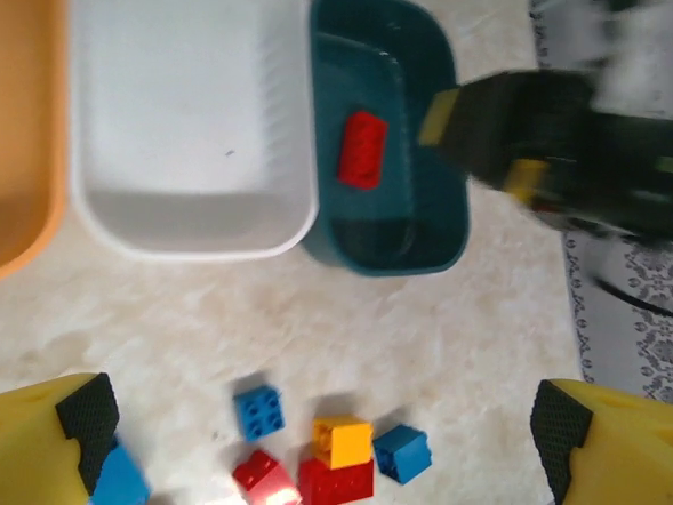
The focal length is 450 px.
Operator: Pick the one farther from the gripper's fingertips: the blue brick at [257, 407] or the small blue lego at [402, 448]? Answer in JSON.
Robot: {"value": "small blue lego"}
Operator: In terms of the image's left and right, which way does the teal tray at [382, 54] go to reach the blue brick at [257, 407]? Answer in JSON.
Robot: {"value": "left"}
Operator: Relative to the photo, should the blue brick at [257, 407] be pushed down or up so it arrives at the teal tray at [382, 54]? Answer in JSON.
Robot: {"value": "up"}
